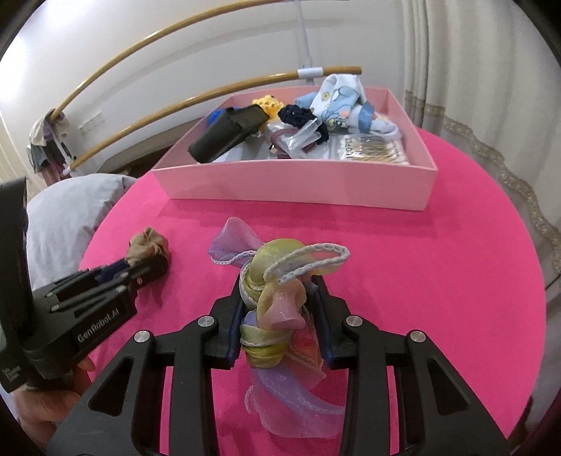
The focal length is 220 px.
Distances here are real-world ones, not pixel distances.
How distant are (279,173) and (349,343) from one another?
0.428ft

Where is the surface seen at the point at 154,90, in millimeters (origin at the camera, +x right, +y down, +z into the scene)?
(-822, -911, 1063)

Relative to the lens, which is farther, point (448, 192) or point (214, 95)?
point (214, 95)

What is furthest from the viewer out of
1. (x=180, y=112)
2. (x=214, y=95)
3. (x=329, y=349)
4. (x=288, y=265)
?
(x=180, y=112)

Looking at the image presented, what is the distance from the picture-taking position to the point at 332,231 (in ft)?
0.53

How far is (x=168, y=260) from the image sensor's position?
0.17 m

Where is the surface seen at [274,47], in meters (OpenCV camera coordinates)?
(-0.021, -1.073, 0.973)

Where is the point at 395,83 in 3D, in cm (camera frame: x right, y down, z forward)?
(83.6, -102.5, 113.1)

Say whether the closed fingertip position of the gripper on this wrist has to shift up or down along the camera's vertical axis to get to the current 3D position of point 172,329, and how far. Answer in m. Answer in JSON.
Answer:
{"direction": "down", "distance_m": 0.039}

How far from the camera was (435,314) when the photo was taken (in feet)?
0.34

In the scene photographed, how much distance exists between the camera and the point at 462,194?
6.33 inches

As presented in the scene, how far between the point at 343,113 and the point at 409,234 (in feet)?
0.48

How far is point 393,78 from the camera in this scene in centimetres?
110.0

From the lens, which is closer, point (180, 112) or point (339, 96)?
point (339, 96)

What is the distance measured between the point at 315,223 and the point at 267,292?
99mm

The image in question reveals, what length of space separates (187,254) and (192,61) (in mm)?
1389

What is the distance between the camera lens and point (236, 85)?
34.99 inches

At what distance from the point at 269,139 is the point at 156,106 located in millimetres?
1443

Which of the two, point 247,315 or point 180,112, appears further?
point 180,112

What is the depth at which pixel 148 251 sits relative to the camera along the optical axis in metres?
0.15

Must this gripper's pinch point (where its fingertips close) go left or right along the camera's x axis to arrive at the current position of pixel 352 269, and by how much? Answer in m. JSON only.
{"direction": "right", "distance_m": 0.049}

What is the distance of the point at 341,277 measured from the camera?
138 mm

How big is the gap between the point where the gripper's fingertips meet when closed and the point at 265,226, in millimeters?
64

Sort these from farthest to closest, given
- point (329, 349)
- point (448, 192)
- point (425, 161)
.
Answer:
point (448, 192) > point (425, 161) > point (329, 349)

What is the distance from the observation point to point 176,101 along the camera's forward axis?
1161 mm

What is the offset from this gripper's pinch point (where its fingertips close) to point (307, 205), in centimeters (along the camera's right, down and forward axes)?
(2.4, -5.5, 5.4)

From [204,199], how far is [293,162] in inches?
4.36
